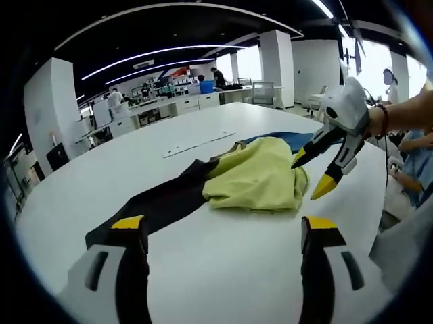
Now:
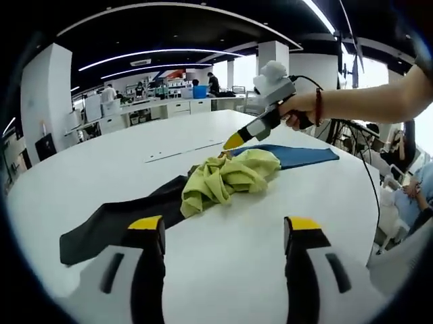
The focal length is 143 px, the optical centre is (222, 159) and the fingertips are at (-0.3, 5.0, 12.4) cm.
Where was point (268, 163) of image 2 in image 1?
[280, 149]
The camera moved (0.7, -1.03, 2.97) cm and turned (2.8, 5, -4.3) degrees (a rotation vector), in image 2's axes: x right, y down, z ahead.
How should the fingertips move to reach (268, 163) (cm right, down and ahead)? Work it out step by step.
In image 1: (280, 149)
Lens distortion: small
Corrected for the turn = (280, 149) rotated by (-2.8, -5, 4.3) degrees = (266, 160)
Disparity in y = 160 - 163 = -3 px, too small to triangulate
Depth ≈ 33.7 cm
Right of the camera ≈ 11.2 cm
Down from the camera ≈ 1.0 cm
From the fingertips = (right, down, depth) - fingertips = (11.2, 1.0, 33.7) - (-0.3, 5.0, 12.4) = (11.5, -4.0, 21.3) cm
Would the fingertips close on that exact spot? no
